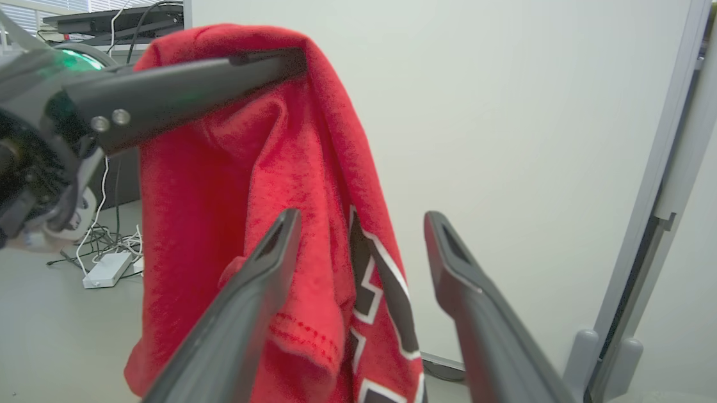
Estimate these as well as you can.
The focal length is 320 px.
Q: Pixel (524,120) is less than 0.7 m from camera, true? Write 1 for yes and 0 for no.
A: 1
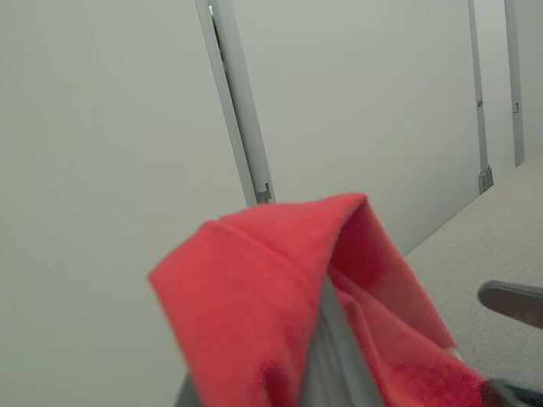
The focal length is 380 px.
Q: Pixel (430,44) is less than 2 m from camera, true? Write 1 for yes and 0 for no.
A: 1
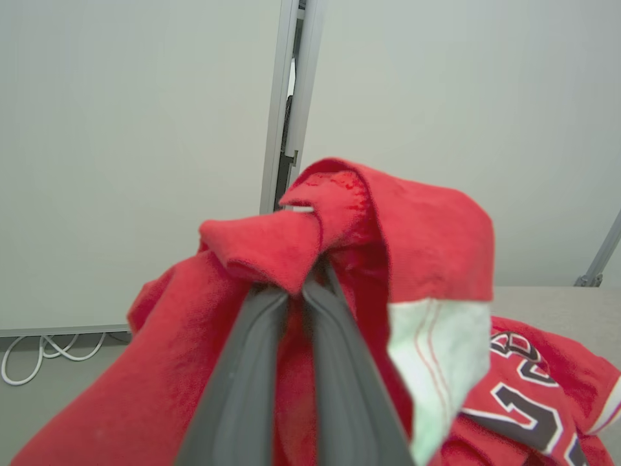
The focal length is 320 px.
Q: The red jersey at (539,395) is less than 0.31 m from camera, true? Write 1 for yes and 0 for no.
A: 1
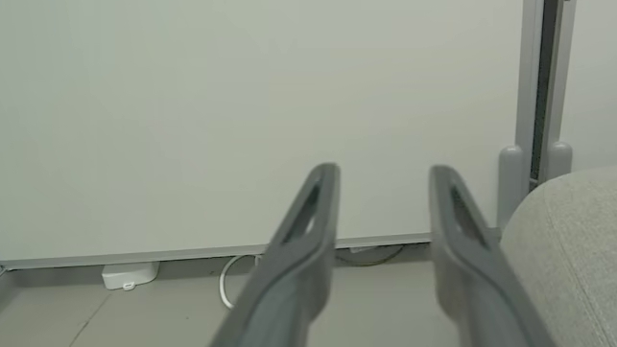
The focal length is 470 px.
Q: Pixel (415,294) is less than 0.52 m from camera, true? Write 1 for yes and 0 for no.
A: 0
